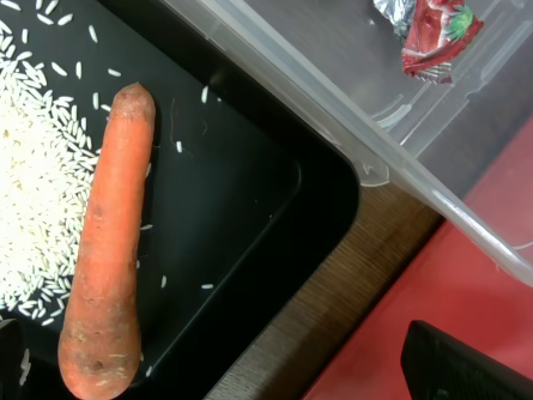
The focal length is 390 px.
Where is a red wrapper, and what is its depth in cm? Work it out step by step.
Pixel: (447, 26)
Opposite edges: (411, 26), (471, 41)
Apparent size = √((471 - 411)² + (41 - 26)²) = 62 px
Physical size ≈ 2.4 cm
Distance = focal length × physical size / apparent size = 390 × 2.4 / 62 = 15.1 cm
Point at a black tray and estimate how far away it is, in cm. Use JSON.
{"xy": [253, 195], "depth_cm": 19.7}
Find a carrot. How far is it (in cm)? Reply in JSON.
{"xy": [98, 351], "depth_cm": 17.0}
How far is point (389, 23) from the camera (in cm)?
18.0
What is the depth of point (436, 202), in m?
0.094
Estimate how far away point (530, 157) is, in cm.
21.6
